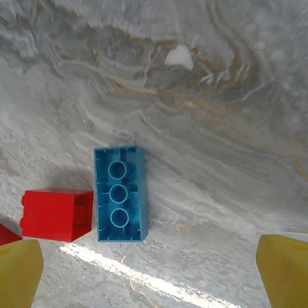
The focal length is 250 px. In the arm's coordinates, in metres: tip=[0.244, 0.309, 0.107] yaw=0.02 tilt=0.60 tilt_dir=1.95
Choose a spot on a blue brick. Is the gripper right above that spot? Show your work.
Blue brick: at (120, 193)
Where the gripper would land: (178, 216)
Gap right in the image ≈ -0.038 m
Gap up in the image ≈ 0.018 m
Image right, in the arm's axes = (cos(yaw), sin(yaw)) = (cos(0.02), sin(0.02)) = (1.000, 0.020)
Image up, in the arm's axes = (-sin(yaw), cos(yaw)) = (-0.020, 1.000)
Move = gap right · image right + gap up · image up = -0.038 · (1.000, 0.020) + 0.018 · (-0.020, 1.000) = (-0.038, 0.017) m
New position = tip + move = (0.244, 0.309) + (-0.038, 0.017) = (0.206, 0.326) m
Length of the move = √((-0.038)² + 0.017²) = 0.042 m
Lined up (within 0.02 m)? 0.042 ≥ 0.02, so no
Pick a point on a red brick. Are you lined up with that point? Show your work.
Red brick: at (56, 214)
Where the gripper would land: (178, 216)
Gap right in the image ≈ -0.078 m
Gap up in the image ≈ 0.005 m
Image right, in the arm's axes = (cos(yaw), sin(yaw)) = (cos(0.02), sin(0.02)) = (1.000, 0.020)
Image up, in the arm's axes = (-sin(yaw), cos(yaw)) = (-0.020, 1.000)
Move = gap right · image right + gap up · image up = -0.078 · (1.000, 0.020) + 0.005 · (-0.020, 1.000) = (-0.078, 0.003) m
New position = tip + move = (0.244, 0.309) + (-0.078, 0.003) = (0.166, 0.312) m
Length of the move = √((-0.078)² + 0.003²) = 0.078 m
Lined up (within 0.02 m)? 0.078 ≥ 0.02, so no
